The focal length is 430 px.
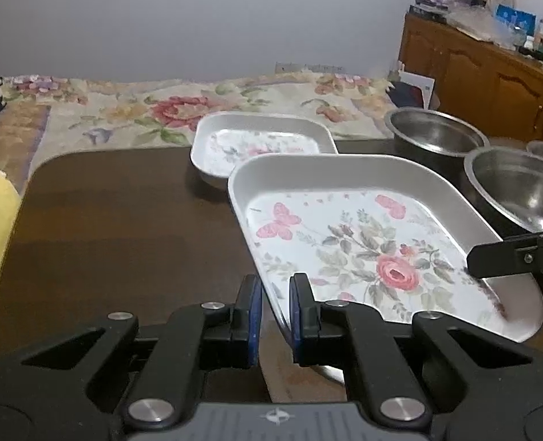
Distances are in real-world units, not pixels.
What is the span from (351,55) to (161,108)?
1.50 meters

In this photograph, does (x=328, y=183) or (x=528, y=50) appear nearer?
(x=328, y=183)

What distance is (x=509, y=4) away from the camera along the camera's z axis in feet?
6.04

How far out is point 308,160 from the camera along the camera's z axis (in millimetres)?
239

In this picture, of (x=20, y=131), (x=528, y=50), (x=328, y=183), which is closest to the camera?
(x=328, y=183)

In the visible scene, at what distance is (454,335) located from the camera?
9.0cm

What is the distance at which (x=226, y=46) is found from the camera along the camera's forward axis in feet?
6.99

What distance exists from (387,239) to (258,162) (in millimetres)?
80

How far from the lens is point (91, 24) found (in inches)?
73.46

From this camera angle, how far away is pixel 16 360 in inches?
2.77

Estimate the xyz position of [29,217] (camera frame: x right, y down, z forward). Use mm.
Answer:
(-217, 1, 339)

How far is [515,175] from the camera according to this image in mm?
411

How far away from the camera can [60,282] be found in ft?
0.94

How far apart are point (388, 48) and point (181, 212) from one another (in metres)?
2.38

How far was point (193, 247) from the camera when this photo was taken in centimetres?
33.5

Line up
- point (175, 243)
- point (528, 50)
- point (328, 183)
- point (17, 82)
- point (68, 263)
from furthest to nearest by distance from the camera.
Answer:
1. point (528, 50)
2. point (17, 82)
3. point (175, 243)
4. point (68, 263)
5. point (328, 183)

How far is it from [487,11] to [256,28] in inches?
50.46

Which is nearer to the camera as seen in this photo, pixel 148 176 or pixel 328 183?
pixel 328 183

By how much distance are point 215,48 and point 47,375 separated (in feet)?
7.45

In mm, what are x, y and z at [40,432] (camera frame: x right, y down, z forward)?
(-35, 33, 52)

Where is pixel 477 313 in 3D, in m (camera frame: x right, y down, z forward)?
(0.103, 0.049, 0.194)

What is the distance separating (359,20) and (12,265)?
7.772ft
